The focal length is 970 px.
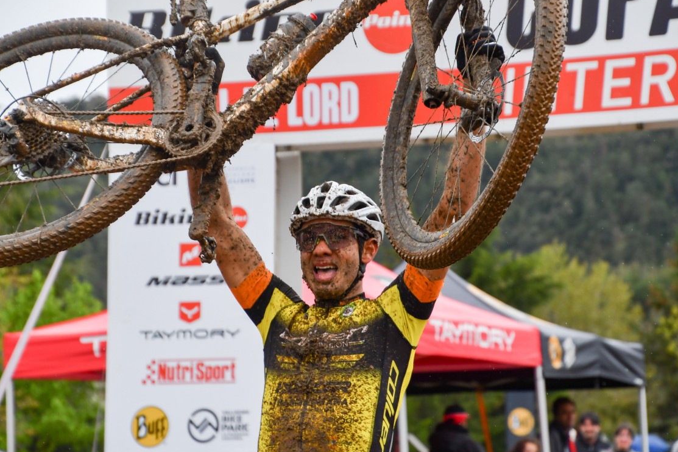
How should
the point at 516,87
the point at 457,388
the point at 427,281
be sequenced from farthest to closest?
the point at 457,388
the point at 516,87
the point at 427,281

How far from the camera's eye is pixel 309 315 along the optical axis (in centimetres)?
377

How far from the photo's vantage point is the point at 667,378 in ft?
108

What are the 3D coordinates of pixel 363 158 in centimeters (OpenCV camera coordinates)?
(153, -416, 5967)

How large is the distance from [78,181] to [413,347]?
52.1m

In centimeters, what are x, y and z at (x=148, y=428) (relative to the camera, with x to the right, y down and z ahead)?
(-127, 136, 653)

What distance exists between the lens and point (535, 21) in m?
3.05

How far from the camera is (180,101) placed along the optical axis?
3.84m

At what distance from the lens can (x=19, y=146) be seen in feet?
13.0

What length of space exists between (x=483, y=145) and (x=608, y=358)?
7069 mm

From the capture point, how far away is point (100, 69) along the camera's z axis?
3.95 meters

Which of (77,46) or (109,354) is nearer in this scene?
(77,46)

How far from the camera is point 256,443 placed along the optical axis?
639 centimetres

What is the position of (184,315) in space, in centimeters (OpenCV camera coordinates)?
(-105, 60, 658)

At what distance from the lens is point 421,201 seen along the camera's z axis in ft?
159

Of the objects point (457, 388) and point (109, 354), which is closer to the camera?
point (109, 354)

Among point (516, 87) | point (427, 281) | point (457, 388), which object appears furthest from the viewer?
point (457, 388)

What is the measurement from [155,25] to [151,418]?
2.71 m

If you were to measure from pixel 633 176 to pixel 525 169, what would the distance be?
201ft

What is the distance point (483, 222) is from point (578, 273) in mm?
45353

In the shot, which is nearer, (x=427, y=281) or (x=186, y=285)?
(x=427, y=281)

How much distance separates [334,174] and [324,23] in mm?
53446

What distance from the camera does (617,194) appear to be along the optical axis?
60.5 m
